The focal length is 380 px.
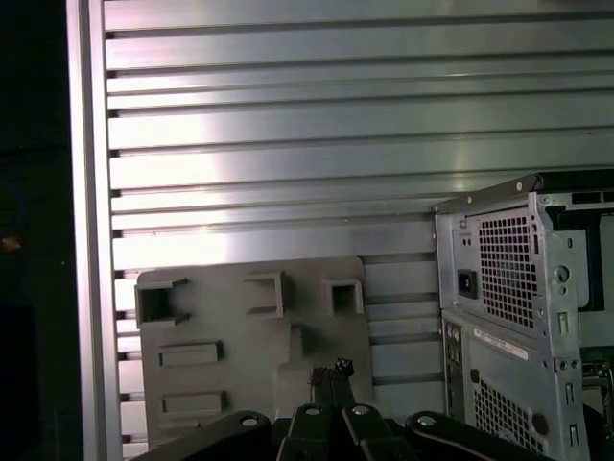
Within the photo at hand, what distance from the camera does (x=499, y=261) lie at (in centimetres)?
28.4

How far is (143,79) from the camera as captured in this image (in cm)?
37.6

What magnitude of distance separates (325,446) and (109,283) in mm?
337

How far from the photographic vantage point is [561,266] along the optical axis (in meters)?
0.206

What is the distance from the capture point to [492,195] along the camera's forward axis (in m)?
0.257

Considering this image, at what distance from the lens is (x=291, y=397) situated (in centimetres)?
22.5

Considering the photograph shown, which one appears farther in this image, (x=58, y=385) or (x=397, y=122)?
(x=58, y=385)

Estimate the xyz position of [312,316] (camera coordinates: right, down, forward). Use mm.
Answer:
(6, 77, 365)

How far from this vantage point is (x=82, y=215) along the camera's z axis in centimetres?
36.9

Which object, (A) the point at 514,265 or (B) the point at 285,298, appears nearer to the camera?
(A) the point at 514,265

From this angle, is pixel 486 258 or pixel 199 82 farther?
pixel 199 82

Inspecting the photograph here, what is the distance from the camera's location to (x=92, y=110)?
378mm

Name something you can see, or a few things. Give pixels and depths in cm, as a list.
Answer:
- slatted table (269, 134): 37.6 cm

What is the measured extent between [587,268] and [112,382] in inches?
15.69

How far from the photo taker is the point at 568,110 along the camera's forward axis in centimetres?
38.3

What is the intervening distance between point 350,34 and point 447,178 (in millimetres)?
174

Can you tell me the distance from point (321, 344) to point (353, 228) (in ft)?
0.382

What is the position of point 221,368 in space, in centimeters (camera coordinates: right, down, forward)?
(-8.1, 12.6, 36.2)
